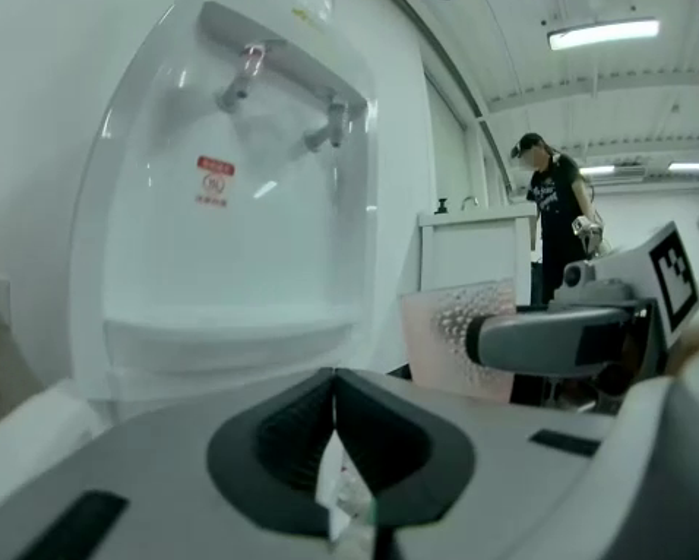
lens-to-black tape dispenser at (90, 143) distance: can't see any black tape dispenser
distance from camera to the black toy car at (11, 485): not visible
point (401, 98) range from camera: 92 centimeters
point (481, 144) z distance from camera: 276 centimeters
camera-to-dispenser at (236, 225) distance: 18 centimeters
